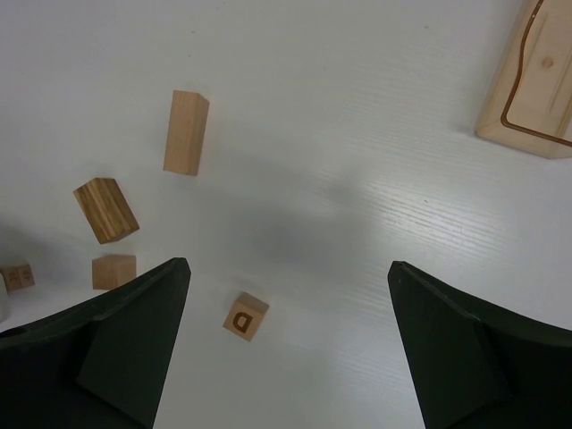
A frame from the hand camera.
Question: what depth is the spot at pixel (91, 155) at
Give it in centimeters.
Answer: Around 36.6 centimeters

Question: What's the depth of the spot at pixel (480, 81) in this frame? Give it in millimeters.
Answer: Around 307 millimeters

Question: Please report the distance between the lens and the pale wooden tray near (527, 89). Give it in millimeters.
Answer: Around 300 millimeters

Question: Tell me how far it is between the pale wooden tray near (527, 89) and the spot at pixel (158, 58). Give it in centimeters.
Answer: Around 34.4 centimeters

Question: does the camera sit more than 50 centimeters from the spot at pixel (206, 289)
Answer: No

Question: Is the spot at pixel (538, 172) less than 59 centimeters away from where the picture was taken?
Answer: Yes

